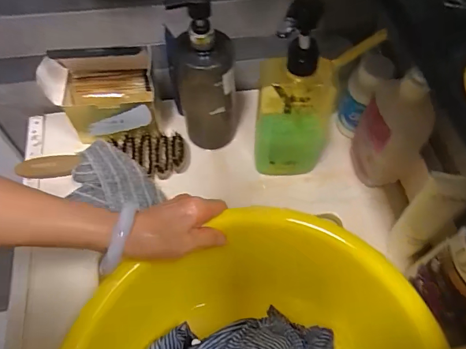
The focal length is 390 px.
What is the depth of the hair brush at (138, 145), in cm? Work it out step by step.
Edge pixels: (17, 165), (187, 165)
Actual size across the line of sight ≈ 22.2 cm
Apparent size = 187 - 17 = 170 px
Depth = focal length * actual size / apparent size = 390 * 22.2 / 170 = 50.9 cm
